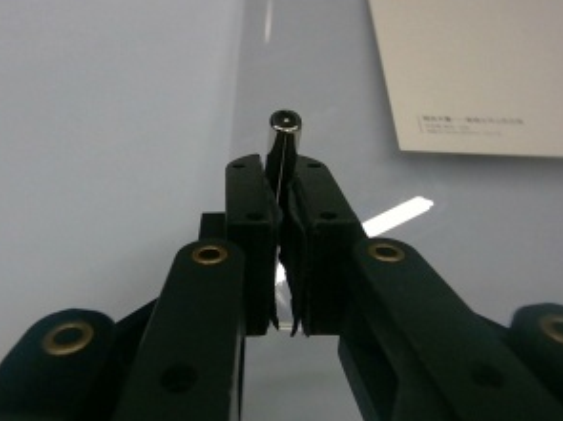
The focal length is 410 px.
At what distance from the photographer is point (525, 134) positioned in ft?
0.606

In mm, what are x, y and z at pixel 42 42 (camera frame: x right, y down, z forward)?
(-124, -87, 202)

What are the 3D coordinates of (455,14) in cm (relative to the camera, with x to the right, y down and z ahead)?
(9.2, -10.5, 22.8)

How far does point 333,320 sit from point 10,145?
0.515 feet

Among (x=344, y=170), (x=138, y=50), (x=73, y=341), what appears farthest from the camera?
(x=138, y=50)

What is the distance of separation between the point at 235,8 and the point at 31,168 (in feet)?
0.449

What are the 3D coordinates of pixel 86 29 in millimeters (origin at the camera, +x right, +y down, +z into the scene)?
(-103, -96, 209)

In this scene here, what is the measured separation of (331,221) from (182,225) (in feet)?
0.270

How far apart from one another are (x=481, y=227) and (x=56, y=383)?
15.0cm

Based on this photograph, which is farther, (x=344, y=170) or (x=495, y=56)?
(x=495, y=56)

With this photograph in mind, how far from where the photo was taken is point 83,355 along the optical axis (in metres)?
0.055

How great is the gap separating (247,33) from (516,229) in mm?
153

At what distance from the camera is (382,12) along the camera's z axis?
0.227 metres

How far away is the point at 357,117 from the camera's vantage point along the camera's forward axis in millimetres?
185

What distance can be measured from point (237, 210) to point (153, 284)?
0.066 metres

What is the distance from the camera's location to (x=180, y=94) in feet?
0.614

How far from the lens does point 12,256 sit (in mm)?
140

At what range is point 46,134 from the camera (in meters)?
0.171

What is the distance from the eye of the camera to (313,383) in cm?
12.6

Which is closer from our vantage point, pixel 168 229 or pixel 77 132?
pixel 168 229

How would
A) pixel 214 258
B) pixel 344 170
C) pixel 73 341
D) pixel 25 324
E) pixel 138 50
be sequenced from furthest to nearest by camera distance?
pixel 138 50 > pixel 344 170 > pixel 25 324 > pixel 214 258 > pixel 73 341

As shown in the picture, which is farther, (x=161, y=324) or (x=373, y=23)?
(x=373, y=23)

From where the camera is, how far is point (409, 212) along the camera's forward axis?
0.528 ft
